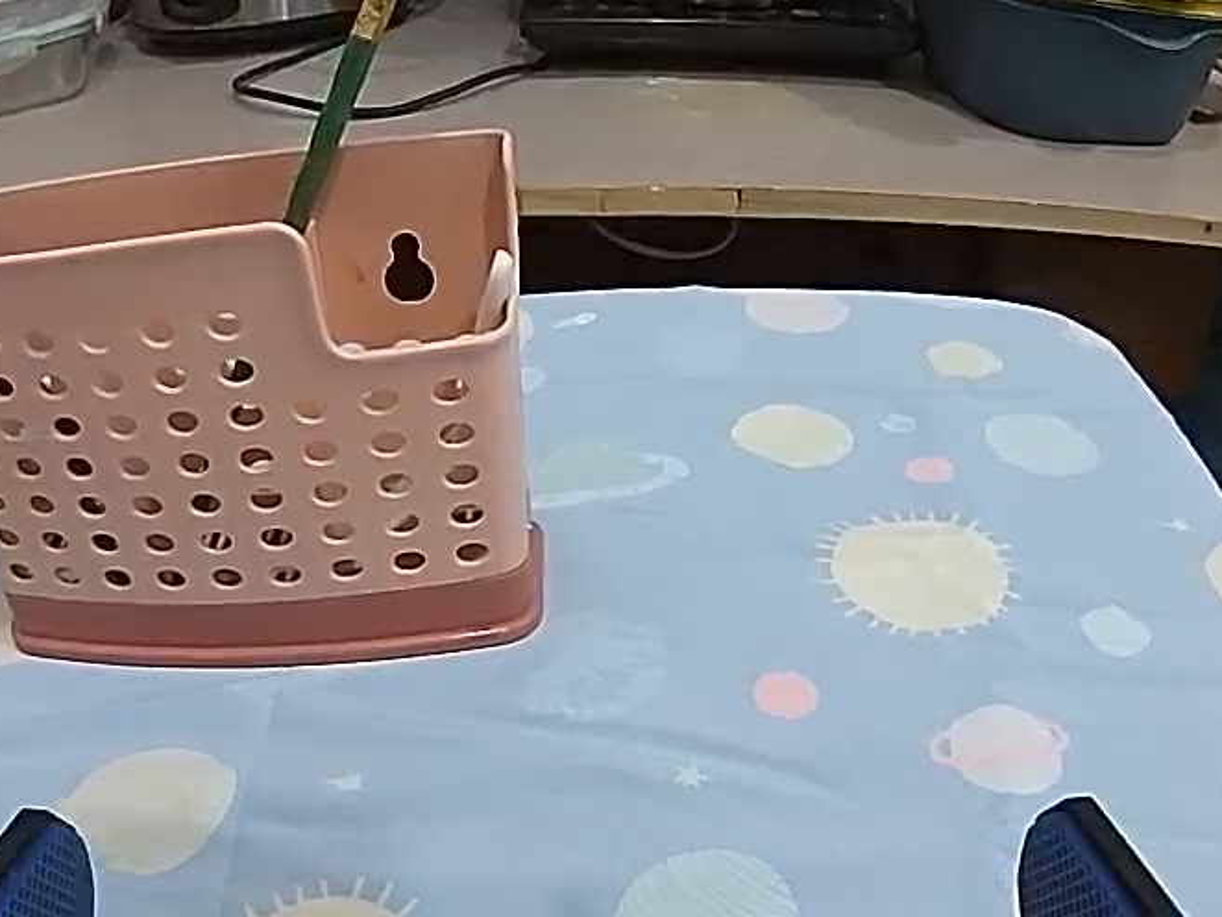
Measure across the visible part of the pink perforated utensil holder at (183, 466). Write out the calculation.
Physical span ≈ 15.9 cm
Edges: (192, 161), (230, 664)
Span in the image = √((230 - 192)² + (664 - 161)²) = 504 px
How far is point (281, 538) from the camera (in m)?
0.336
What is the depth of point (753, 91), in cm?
72.8
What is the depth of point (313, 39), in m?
0.855
